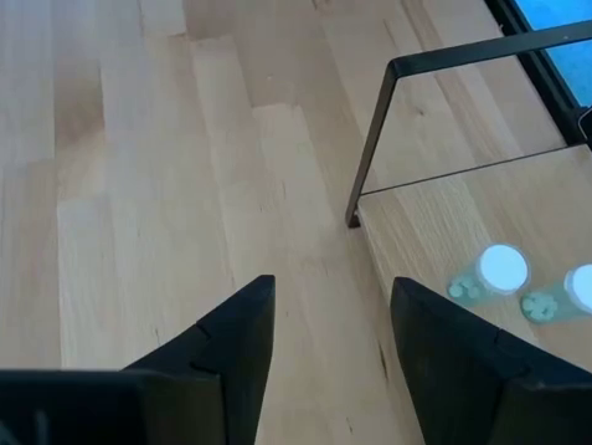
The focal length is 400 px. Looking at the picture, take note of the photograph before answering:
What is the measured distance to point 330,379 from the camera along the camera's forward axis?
0.300 m

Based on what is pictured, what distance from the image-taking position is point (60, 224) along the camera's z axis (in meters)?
0.348

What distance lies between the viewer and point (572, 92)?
1.296 feet

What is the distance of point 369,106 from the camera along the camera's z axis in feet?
1.292

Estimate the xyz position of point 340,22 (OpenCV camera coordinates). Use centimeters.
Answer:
(4.8, -21.6, 43.5)

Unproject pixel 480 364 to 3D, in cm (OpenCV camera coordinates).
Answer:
(2.9, 2.2, 6.2)

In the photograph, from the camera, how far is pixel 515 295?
278mm

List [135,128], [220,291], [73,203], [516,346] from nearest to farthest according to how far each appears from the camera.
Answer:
[516,346], [220,291], [73,203], [135,128]

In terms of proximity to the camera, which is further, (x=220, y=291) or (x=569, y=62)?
(x=569, y=62)

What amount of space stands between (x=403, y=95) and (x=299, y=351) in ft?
0.865

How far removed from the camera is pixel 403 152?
1.226 feet

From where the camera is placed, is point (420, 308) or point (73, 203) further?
point (73, 203)

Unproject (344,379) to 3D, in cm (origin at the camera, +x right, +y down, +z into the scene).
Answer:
(3.6, 11.8, 30.0)

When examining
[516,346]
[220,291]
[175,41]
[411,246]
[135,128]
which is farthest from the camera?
[175,41]

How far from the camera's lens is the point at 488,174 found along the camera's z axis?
314mm

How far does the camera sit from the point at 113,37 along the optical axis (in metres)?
0.428

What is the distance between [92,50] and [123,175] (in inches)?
6.27

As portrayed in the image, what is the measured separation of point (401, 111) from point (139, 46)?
28.0cm

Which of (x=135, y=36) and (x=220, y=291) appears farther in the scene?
(x=135, y=36)

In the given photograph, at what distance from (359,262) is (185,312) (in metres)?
0.146

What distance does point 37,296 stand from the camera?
324 mm

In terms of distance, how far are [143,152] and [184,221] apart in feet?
0.274

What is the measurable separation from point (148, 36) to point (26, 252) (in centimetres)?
25.1
